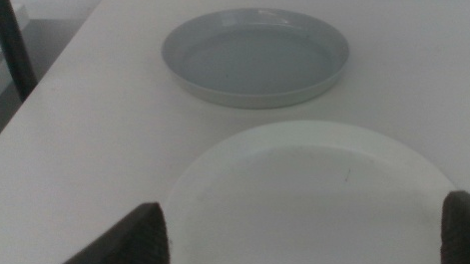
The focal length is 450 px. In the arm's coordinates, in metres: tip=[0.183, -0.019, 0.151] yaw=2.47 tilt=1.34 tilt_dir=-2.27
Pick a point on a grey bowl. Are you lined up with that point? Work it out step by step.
Grey bowl: at (251, 58)
Where the gripper would land if lowered straight down: below the picture
Error right in the picture ≈ -0.034 m
Error up in the picture ≈ 0.351 m
Picture right, in the arm's axes = (cos(yaw), sin(yaw)) = (cos(2.47), sin(2.47)) = (-0.783, 0.622)
Picture up, in the arm's axes = (-sin(yaw), cos(yaw)) = (-0.622, -0.783)
Move = error right * picture right + error up * picture up = -0.034 * (-0.783, 0.622) + 0.351 * (-0.622, -0.783) = (-0.192, -0.296) m
Goal = tip + move = (0.183, -0.019) + (-0.192, -0.296) = (-0.009, -0.315) m
Distance to move = sqrt((-0.192)^2 + (-0.296)^2) = 0.353 m
Lined up (within 0.02 m)? 0.353 >= 0.02, so no
